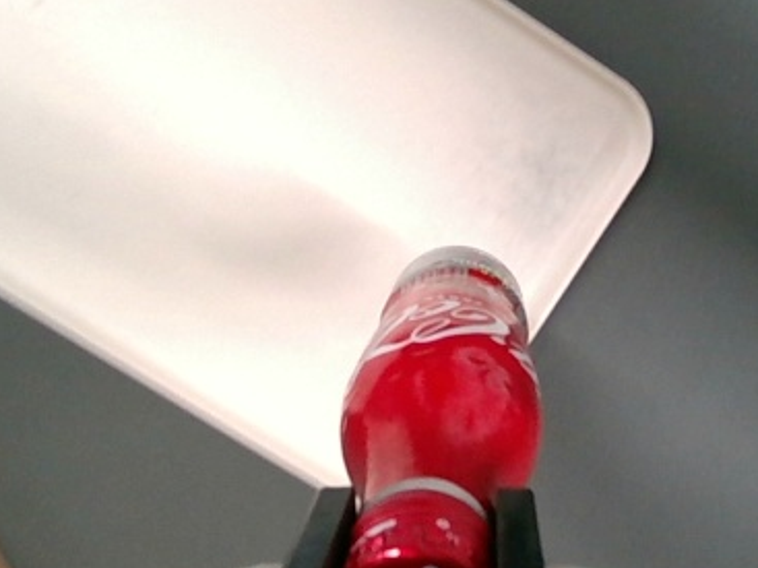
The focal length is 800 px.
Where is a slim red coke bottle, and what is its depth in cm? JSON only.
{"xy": [434, 426], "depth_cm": 15.9}
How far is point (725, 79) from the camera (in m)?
0.428
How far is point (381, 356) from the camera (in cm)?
18.2
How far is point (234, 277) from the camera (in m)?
0.424
